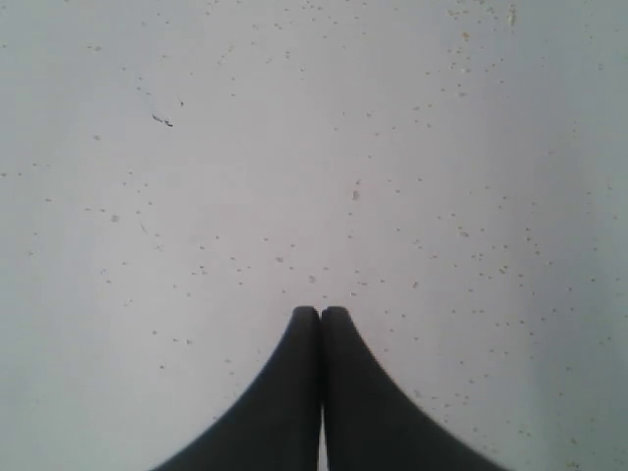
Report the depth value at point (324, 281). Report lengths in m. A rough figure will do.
0.30 metres
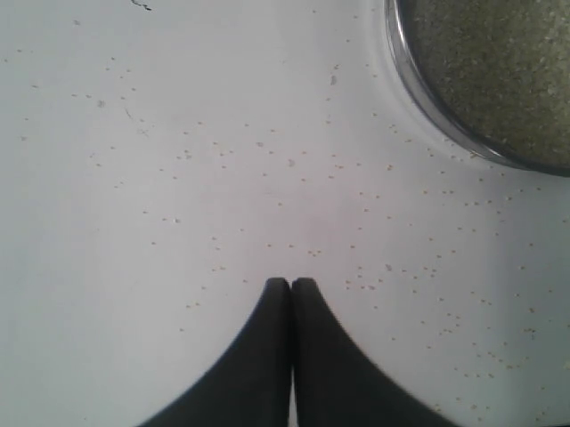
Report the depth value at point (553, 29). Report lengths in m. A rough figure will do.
0.28 metres
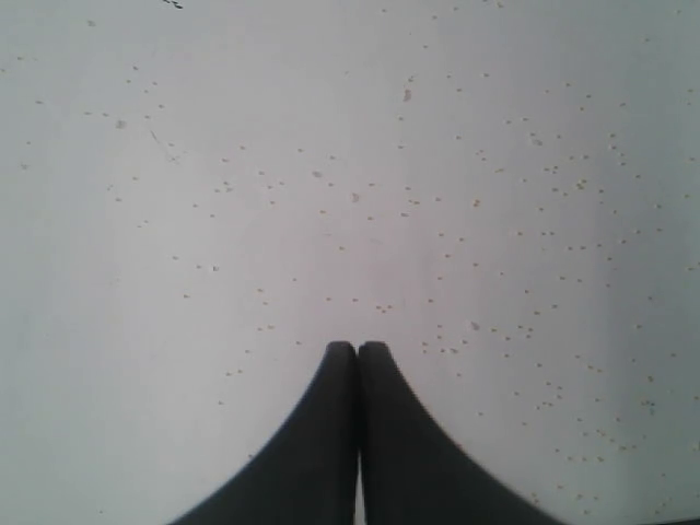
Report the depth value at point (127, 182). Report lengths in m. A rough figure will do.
0.28 metres
